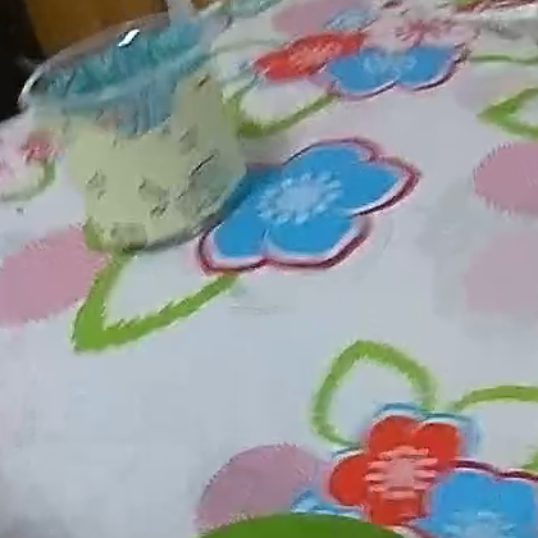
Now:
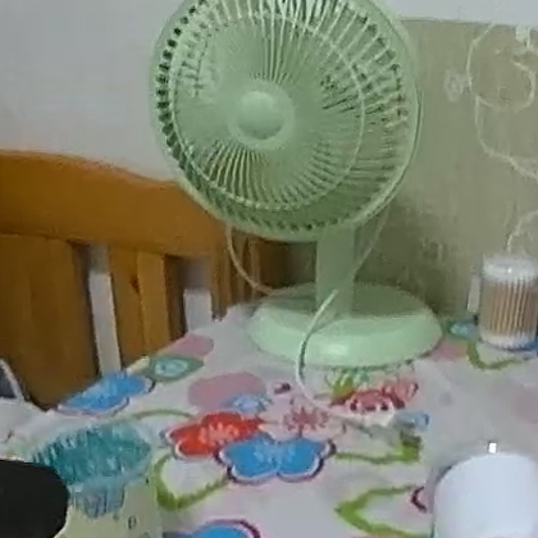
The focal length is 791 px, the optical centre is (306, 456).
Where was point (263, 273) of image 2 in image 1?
out of view
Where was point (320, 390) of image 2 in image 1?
[440, 0]
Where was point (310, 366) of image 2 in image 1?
out of view
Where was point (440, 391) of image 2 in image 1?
out of view
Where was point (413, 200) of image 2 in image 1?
out of view
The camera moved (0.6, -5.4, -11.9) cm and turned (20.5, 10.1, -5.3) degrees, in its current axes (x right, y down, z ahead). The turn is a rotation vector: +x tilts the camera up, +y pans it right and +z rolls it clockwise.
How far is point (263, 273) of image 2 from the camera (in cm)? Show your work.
Match in image 1: out of view, so can't triangulate
Depth ≈ 80.3 cm
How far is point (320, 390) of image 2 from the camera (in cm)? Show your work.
Match in image 1: (440, 0)
Lens distortion: too large to triangulate
Depth ≈ 61.6 cm
